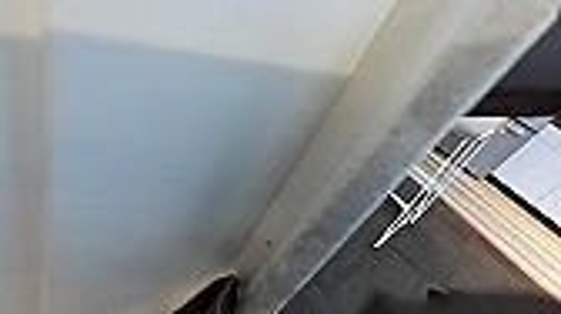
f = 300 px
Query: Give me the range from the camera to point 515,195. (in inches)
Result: about 115.8 inches
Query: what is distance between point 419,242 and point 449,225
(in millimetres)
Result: about 460 millimetres
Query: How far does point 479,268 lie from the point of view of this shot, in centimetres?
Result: about 188.0 centimetres
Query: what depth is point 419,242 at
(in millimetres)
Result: about 1848 millimetres
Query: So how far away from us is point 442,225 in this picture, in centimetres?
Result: about 210.0 centimetres
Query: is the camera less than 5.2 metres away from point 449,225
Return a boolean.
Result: true
